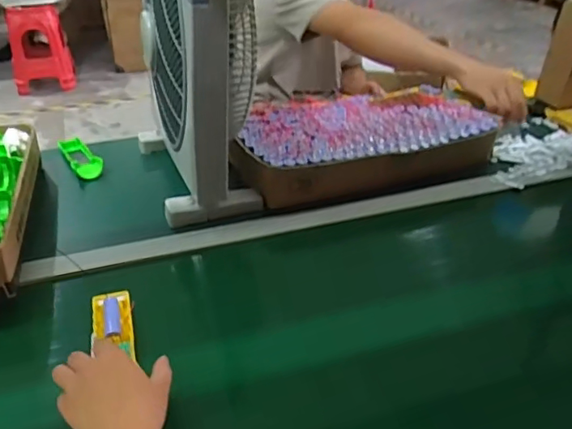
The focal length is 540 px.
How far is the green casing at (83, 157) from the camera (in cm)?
98.5
